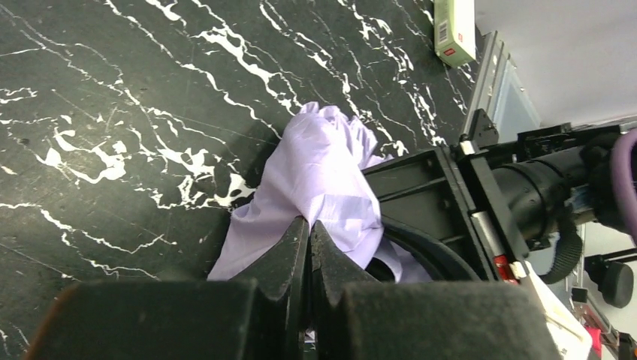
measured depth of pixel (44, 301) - 17.1cm
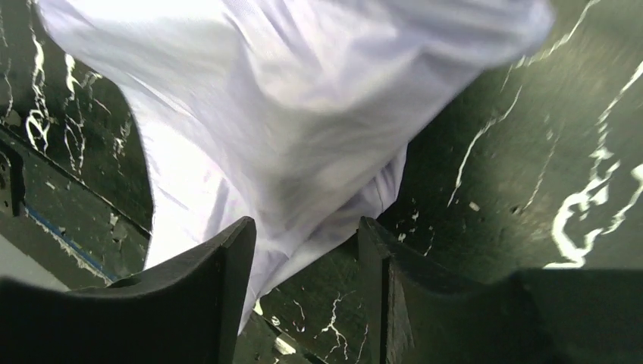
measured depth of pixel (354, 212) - 15.8cm
